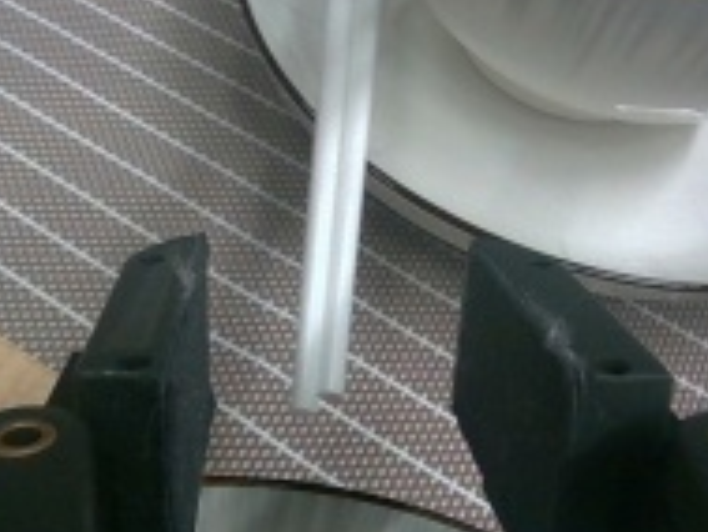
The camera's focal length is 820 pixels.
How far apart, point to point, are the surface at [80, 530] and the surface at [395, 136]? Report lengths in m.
0.151
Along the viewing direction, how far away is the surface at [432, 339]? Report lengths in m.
0.179
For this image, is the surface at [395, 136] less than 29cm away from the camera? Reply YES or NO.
YES
